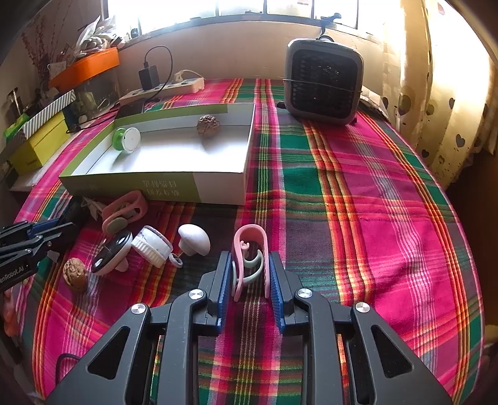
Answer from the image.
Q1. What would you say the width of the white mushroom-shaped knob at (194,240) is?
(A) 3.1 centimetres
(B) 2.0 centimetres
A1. B

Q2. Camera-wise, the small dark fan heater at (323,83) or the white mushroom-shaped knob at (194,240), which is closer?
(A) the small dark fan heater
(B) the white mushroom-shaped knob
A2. B

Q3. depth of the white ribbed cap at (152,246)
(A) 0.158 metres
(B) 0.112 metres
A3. B

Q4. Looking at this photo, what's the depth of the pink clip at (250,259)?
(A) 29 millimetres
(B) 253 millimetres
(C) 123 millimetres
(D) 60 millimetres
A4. C

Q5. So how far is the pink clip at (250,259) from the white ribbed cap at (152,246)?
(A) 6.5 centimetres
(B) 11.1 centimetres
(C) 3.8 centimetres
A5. A

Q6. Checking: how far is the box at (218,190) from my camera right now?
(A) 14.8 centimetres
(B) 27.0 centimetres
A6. A

